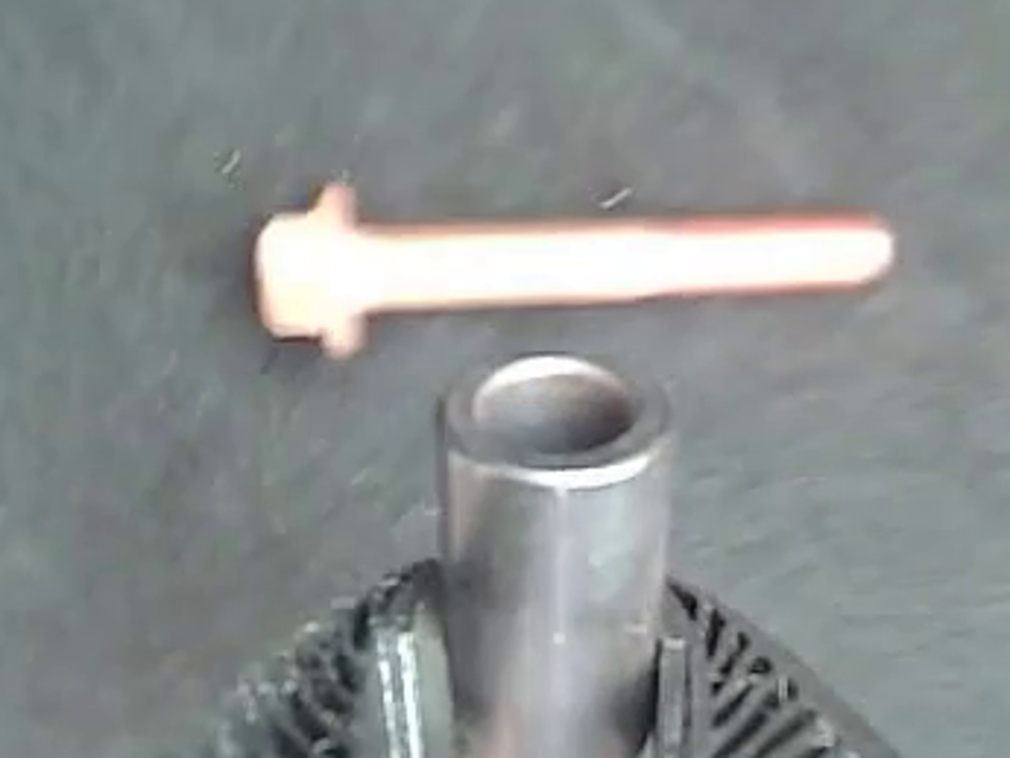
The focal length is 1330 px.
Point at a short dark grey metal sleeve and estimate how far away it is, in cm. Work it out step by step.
Location: (507, 569)
Opposite edges: (443, 578), (663, 578)
Apparent span = 663 - 443 = 220 px
Actual span: about 1.8 cm
Depth = focal length * actual span / apparent span = 1330 * 1.8 / 220 = 10.9 cm
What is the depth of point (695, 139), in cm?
17.1
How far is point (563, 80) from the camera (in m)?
0.166
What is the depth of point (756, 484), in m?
0.196
